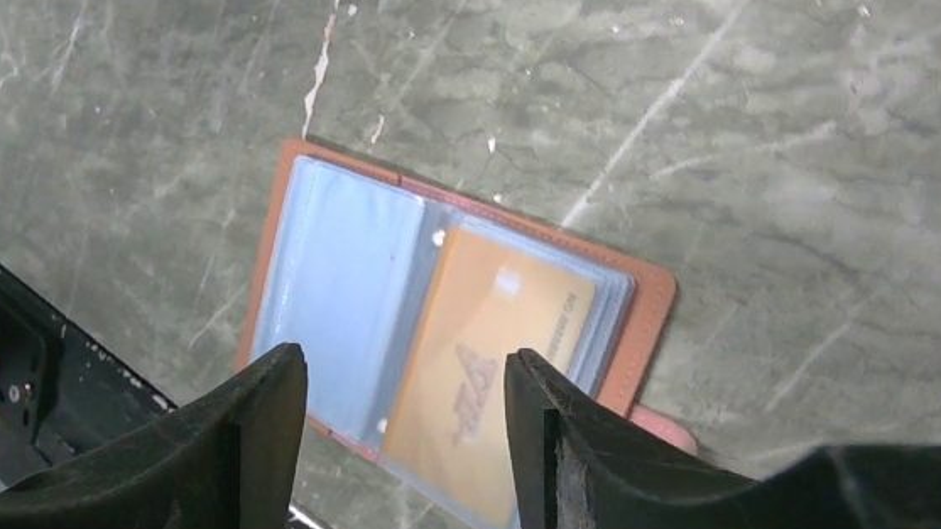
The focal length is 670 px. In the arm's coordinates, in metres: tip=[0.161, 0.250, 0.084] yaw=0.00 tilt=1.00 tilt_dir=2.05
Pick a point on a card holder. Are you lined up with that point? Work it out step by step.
Card holder: pixel (407, 284)
Spot straight below the gripper: (539, 329)
Offset right in the picture ≈ -0.050 m
Offset up in the picture ≈ 0.012 m
Picture right, in the arm's axes = (cos(yaw), sin(yaw)) = (cos(0.00), sin(0.00)) = (1.000, 0.000)
Picture up, in the arm's axes = (-sin(yaw), cos(yaw)) = (0.000, 1.000)
Move = offset right · picture right + offset up · picture up = -0.050 · (1.000, 0.000) + 0.012 · (0.000, 1.000) = (-0.050, 0.012) m
Target = tip + move = (0.161, 0.250) + (-0.050, 0.012) = (0.111, 0.262) m
Length of the move = √((-0.050)² + 0.012²) = 0.051 m
Lined up (within 0.02 m)? 0.051 ≥ 0.02, so no
